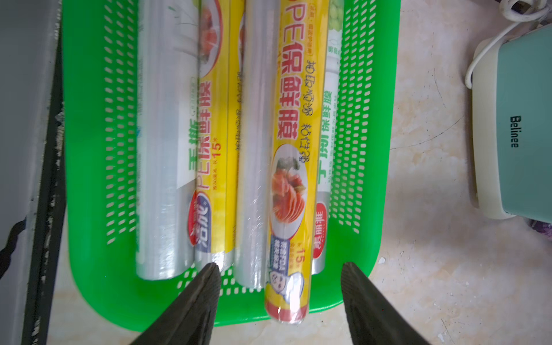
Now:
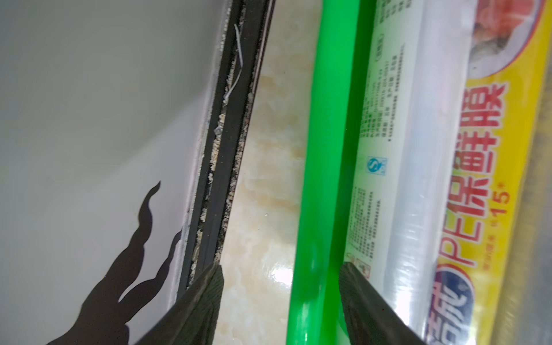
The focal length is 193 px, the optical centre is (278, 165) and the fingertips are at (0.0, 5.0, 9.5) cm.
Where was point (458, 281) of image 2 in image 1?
[203, 199]
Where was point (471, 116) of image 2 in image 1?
[200, 100]
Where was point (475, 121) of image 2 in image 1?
[202, 103]
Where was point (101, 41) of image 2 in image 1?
out of view
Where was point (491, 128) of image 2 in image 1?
[207, 107]
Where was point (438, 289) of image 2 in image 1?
[197, 208]
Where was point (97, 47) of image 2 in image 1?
out of view
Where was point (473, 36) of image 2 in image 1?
[198, 52]
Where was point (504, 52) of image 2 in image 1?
[208, 63]
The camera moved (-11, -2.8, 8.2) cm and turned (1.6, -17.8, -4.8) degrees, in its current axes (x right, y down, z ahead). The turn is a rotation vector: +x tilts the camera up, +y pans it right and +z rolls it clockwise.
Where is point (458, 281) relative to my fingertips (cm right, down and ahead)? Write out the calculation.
Match in image 1: (203, 199)
Lens distortion: small
With the camera's turn undone = (203, 199) rotated by (-1.6, 17.8, 4.8) degrees = (264, 199)
Disparity in x = 264 - 458 = -194 px
Pixels from centre = 264 - 278 = -14 px
Depth = (focal length * move right - pixels from centre * move ahead) / disparity = (193 * (-11) - (-14) * 8.2) / (-194) = (-2123 - (-114.8)) / (-194) = -2008.2 / (-194) = 10.4 cm
Right of the camera ≈ 9.8 cm
Down from the camera ≈ 5.9 cm
From the fingertips = (right, down, depth) - fingertips = (9.8, 5.9, 10.4) - (0.0, 5.0, 9.5) = (9.8, 0.9, 0.9) cm
Between the fingers? no
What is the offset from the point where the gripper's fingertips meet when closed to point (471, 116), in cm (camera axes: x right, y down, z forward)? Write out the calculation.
Match in image 1: (200, 100)
Lens distortion: small
With the camera's turn undone = (200, 100) rotated by (-1.6, 17.8, 4.8) degrees = (269, 107)
Disparity in x = 269 - 471 = -202 px
Pixels from centre = 269 - 278 = -9 px
Depth = (focal length * move right - pixels from centre * move ahead) / disparity = (193 * (-11) - (-9) * 8.2) / (-202) = (-2123 - (-73.8)) / (-202) = -2049.2 / (-202) = 10.1 cm
Right of the camera ≈ 10.1 cm
Down from the camera ≈ -2.4 cm
From the fingertips = (right, down, depth) - fingertips = (10.1, -2.4, 10.1) - (0.0, 5.0, 9.5) = (10.1, -7.4, 0.6) cm
Between the fingers? no
